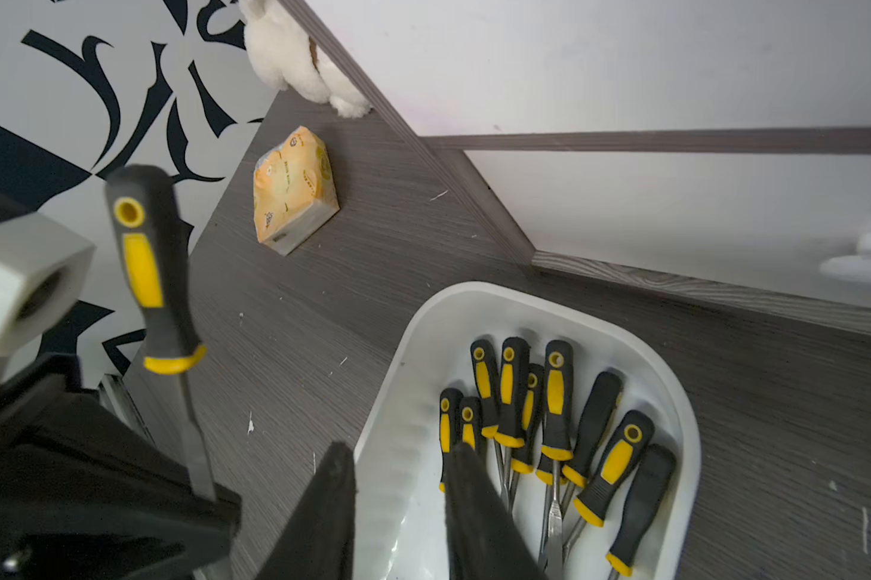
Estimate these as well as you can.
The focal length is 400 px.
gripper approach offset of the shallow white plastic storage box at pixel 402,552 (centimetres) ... 9
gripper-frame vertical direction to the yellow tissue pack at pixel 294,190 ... down
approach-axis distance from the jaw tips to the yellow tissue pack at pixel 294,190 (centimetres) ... 37
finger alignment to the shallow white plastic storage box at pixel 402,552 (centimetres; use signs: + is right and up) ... +0, -22
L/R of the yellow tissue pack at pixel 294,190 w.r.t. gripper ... left
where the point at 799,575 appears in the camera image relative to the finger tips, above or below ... below
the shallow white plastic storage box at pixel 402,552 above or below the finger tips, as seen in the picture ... below
